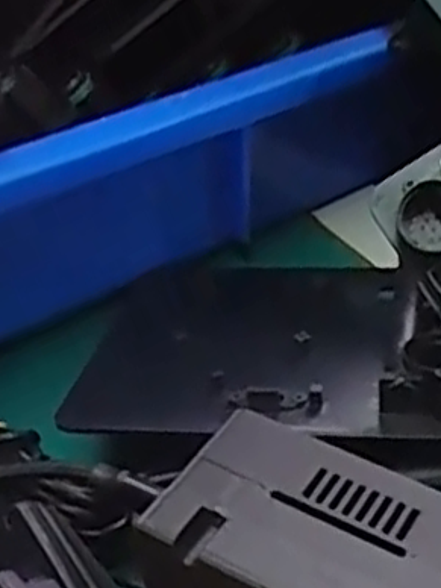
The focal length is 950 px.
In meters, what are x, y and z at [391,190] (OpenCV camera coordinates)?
(0.056, -0.034, 0.309)

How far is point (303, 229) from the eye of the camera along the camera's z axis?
0.432 m

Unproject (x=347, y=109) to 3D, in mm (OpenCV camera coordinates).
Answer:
(54, -76, 400)

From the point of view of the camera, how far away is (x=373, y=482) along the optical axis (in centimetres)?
21.9

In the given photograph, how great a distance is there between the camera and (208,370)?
30.8cm

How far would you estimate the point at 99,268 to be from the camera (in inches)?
14.34

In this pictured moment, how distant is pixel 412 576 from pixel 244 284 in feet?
0.629

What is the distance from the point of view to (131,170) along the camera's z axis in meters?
0.336

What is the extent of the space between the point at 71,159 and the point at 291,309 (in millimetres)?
90

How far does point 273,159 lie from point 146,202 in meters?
0.066

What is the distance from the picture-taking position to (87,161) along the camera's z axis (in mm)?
322

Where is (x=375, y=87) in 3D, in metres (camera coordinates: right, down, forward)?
(0.065, -0.086, 0.402)

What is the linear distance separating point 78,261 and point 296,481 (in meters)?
0.160

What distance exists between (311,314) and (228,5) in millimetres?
127

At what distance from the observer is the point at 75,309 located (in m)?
0.378

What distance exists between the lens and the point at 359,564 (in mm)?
201

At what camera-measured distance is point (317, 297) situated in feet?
1.133
